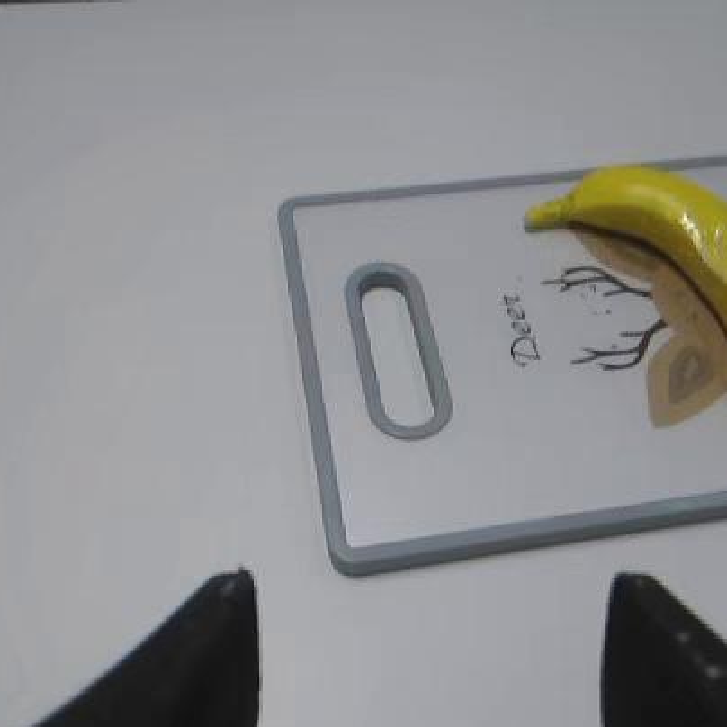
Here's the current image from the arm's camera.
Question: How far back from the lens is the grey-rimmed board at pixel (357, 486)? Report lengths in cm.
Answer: I'd estimate 39.4 centimeters.

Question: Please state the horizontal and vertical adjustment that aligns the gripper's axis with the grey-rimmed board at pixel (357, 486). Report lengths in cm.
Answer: Move 2.9 centimeters left and 9.9 centimeters down.

